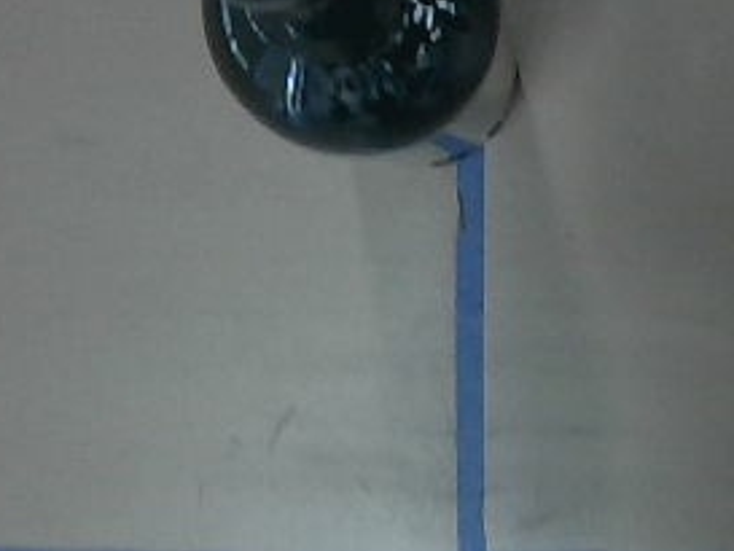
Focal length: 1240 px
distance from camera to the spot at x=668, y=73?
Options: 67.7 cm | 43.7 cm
43.7 cm

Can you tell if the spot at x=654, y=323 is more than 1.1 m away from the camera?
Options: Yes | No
No

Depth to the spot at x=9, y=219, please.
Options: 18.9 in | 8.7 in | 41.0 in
18.9 in

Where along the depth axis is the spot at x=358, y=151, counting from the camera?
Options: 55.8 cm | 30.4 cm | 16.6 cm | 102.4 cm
30.4 cm

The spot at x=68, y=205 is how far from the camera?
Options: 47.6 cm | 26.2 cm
47.6 cm

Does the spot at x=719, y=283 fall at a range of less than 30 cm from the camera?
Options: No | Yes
No

